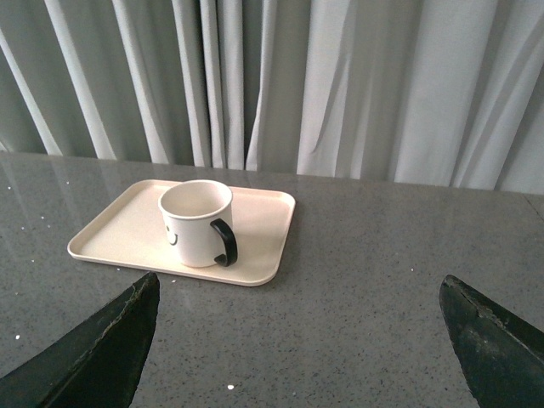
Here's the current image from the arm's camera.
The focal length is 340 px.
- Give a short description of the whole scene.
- A cream-coloured mug with a dark handle sits on a pale, pinkish-beige tray on a dark grey speckled surface. Pale grey curtains hang behind it, and two dark gripper fingers reach in from the lower corners.
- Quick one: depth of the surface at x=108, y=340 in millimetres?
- 72 millimetres.
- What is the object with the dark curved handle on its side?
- A mug
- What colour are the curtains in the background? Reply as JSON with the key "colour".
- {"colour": "grey"}
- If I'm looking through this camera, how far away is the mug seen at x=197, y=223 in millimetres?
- 402 millimetres.
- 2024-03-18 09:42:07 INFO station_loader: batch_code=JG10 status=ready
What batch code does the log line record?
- JG10
